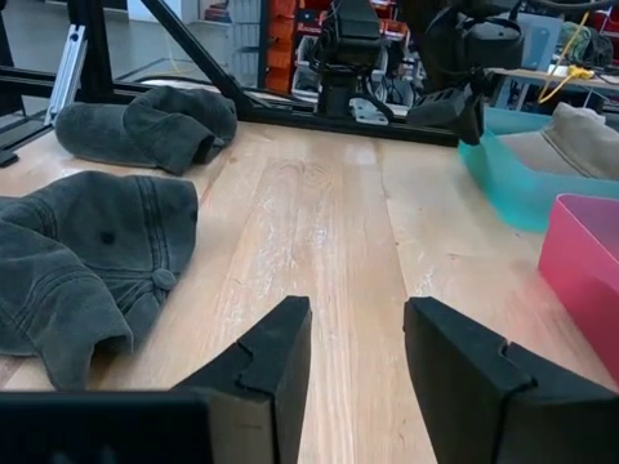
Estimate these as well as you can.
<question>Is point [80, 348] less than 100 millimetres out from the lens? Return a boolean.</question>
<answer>False</answer>
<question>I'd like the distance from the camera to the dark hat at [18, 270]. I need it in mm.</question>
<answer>239 millimetres.</answer>
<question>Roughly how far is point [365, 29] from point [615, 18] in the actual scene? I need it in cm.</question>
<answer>387.2 centimetres.</answer>
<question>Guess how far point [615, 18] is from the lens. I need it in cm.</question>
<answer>328.3 centimetres.</answer>
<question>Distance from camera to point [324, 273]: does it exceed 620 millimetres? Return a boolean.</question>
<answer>False</answer>
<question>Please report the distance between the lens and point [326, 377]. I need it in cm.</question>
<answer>25.2 centimetres.</answer>
